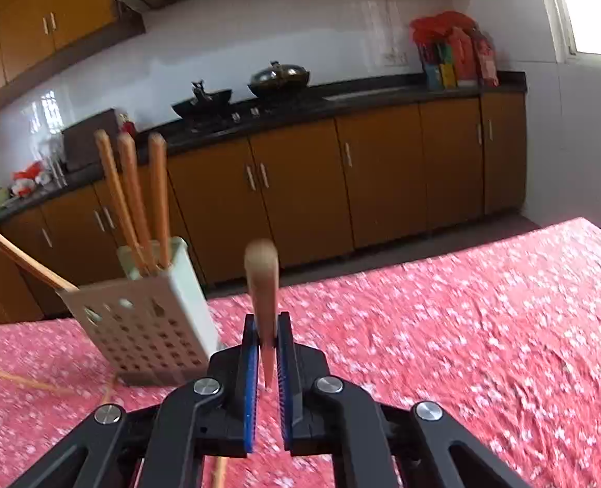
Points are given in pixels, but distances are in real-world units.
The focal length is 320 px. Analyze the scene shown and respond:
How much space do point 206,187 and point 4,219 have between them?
122.7 centimetres

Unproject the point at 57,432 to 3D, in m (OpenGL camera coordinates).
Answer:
(-0.266, -0.216, -0.236)

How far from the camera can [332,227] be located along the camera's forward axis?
1.53m

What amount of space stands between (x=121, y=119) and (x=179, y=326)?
6.052ft

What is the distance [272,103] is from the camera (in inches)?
57.04

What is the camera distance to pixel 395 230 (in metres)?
1.58

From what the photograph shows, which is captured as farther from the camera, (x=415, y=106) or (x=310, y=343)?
(x=415, y=106)

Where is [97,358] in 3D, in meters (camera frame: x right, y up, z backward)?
(-0.269, -0.157, -0.349)

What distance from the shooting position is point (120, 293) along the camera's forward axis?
241 mm

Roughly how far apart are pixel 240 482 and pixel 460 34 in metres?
2.00

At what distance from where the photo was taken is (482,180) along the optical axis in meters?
1.52

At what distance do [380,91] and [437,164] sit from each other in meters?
0.62

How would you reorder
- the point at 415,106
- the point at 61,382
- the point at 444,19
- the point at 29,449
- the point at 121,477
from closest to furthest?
1. the point at 121,477
2. the point at 29,449
3. the point at 61,382
4. the point at 415,106
5. the point at 444,19

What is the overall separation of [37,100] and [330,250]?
2133 mm

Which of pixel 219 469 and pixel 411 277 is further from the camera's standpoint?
pixel 411 277

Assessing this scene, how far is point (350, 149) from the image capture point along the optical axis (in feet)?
4.48

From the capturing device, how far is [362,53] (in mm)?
1677

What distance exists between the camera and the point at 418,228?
5.243 feet

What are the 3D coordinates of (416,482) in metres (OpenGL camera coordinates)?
(0.028, -0.054, -0.055)

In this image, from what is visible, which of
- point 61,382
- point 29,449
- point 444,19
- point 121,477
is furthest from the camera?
point 444,19

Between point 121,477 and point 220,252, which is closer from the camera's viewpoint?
point 121,477

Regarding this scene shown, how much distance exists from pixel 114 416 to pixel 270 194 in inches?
53.99

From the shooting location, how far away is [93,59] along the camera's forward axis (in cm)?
142.7
